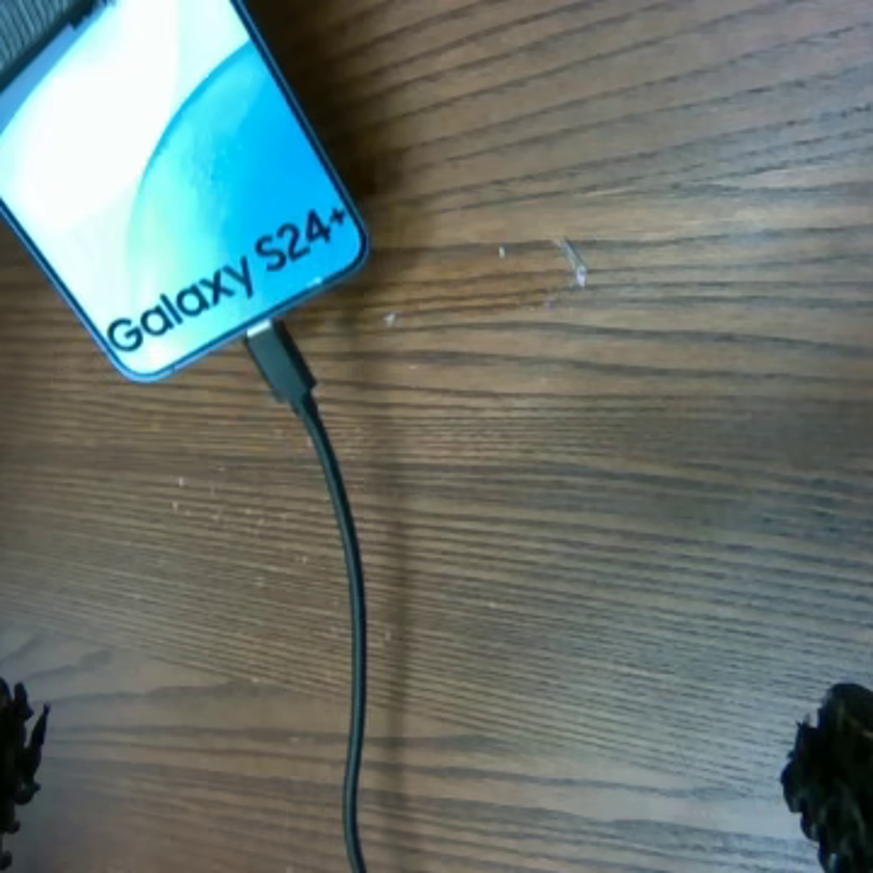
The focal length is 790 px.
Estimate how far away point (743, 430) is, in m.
0.198
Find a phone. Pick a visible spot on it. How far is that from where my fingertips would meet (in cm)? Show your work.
Where the fingertips would meet: at (432, 722), depth ≈ 9.5 cm
Phone: at (141, 149), depth ≈ 18.6 cm
Ahead = object depth − fingertip depth = 18.6 − 9.5 = 9.1 cm
Right of the fingertips ≈ -6.9 cm
Down from the fingertips ≈ -10.2 cm
Total distance = √(ahead² + right² + down²) = √(9.1² + (-6.9)² + (-10.2)²) = 15.3 cm
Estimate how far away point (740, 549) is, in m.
0.204
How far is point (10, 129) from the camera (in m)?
0.182
